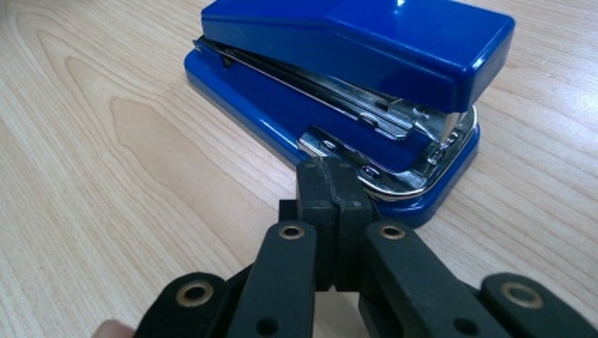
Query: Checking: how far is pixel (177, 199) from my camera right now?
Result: 123 millimeters
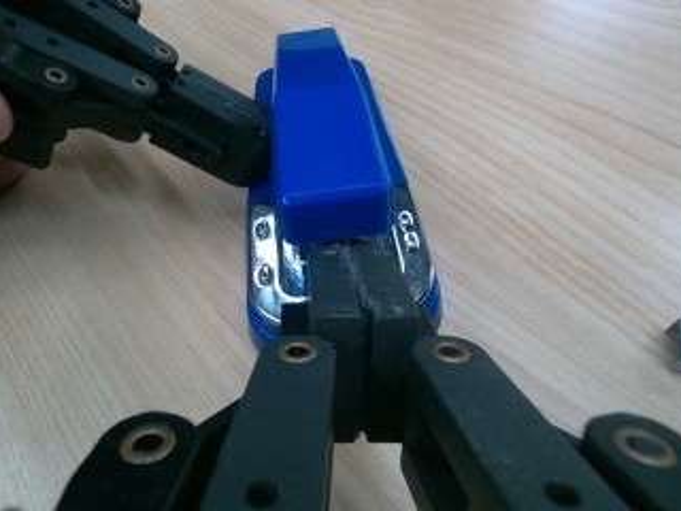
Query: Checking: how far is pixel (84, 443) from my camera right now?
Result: 123 millimeters
